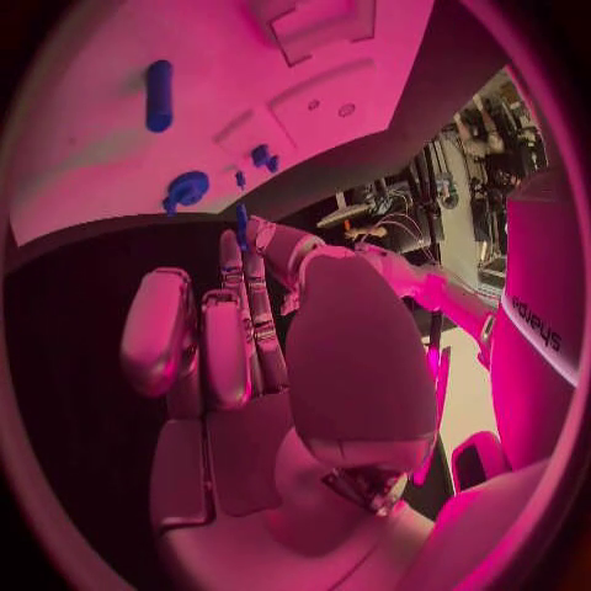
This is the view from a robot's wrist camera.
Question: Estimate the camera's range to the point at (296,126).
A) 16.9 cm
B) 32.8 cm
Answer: A)

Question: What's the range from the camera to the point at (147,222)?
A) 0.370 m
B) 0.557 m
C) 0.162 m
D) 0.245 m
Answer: D)

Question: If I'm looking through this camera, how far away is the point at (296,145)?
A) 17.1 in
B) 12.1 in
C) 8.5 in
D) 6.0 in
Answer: C)

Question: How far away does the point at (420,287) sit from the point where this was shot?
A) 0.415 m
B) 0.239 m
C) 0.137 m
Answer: A)

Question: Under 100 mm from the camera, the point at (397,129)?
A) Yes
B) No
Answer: B)

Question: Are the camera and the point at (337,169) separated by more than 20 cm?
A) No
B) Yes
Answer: B)

